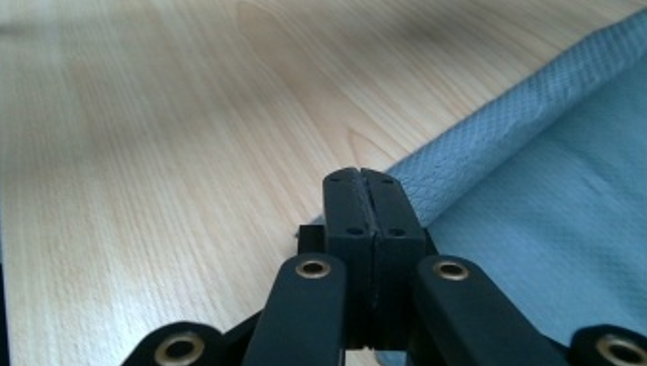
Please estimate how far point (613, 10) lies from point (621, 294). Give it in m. 0.188 m
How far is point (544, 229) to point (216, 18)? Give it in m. 0.202 m
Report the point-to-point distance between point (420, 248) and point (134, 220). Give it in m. 0.117 m
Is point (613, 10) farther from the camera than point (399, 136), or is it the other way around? point (613, 10)
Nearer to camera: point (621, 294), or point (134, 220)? point (621, 294)
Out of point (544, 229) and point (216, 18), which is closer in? point (544, 229)
